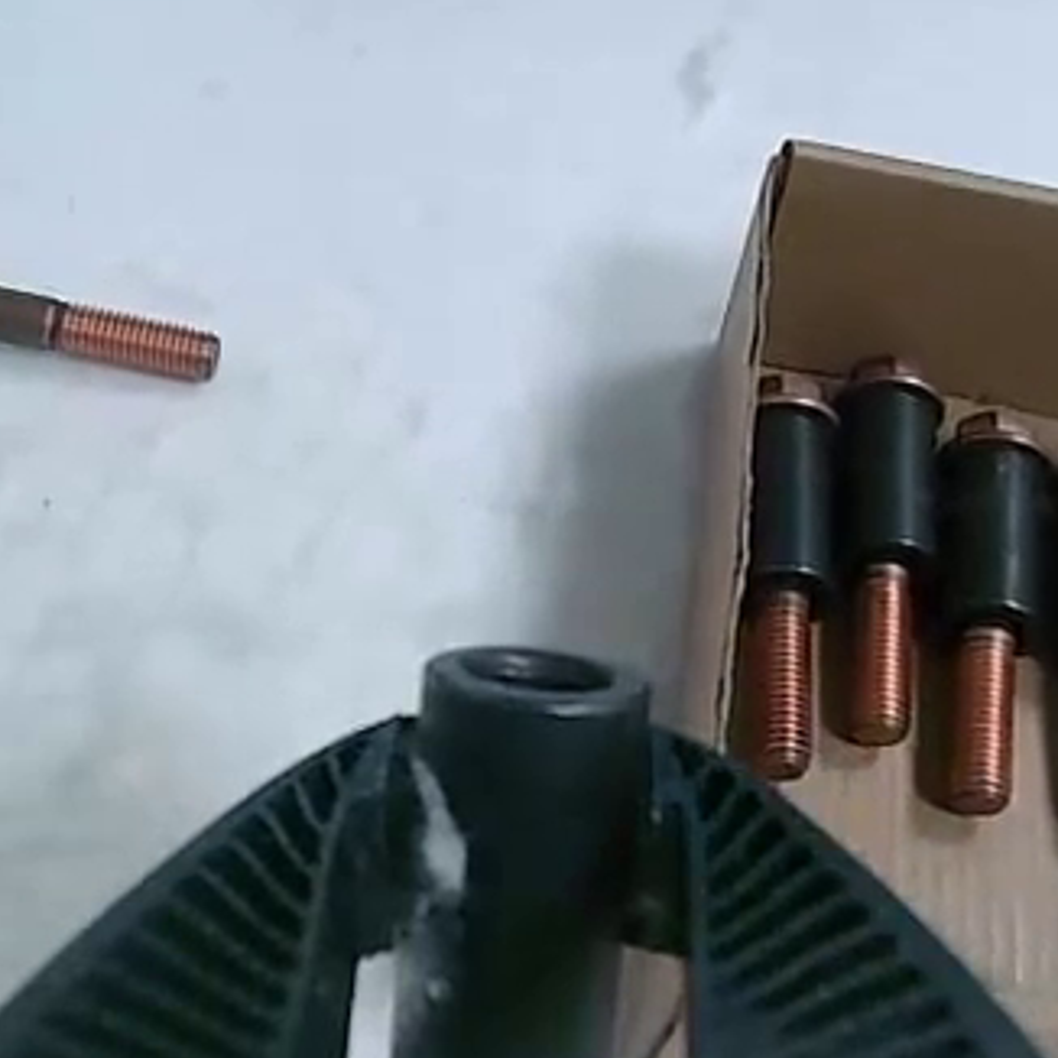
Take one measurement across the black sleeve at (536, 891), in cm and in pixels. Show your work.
Physical span ≈ 1.9 cm
Edges: (413, 878), (626, 901)
Apparent span = √((626 - 413)² + (901 - 878)²) = 214 px
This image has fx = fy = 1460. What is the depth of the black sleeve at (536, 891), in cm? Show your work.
Distance = focal length × physical span / apparent span = 1460 × 1.9 / 214 = 13.0 cm
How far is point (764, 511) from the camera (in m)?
0.25
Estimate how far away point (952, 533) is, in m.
0.25
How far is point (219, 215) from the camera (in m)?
0.29
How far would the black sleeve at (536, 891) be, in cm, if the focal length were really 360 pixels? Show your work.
Distance = focal length × physical span / apparent span = 360 × 1.9 / 214 = 3.2 cm
